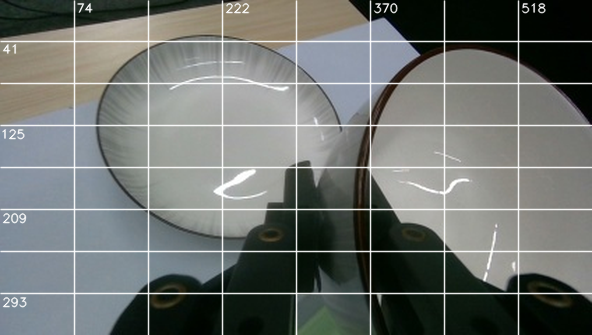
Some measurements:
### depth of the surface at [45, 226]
roughly 182 mm

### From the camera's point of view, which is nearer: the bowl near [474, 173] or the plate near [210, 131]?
the bowl

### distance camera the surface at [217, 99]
roughly 259 mm

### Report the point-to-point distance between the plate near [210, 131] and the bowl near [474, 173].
roughly 190 mm

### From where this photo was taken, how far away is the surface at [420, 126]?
roughly 115 mm

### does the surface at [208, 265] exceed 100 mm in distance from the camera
yes

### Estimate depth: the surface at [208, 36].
roughly 257 mm

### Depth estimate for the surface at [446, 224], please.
roughly 124 mm

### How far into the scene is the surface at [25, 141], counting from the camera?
roughly 201 mm

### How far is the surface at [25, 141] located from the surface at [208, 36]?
roughly 153 mm

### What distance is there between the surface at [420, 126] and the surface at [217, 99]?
roughly 189 mm

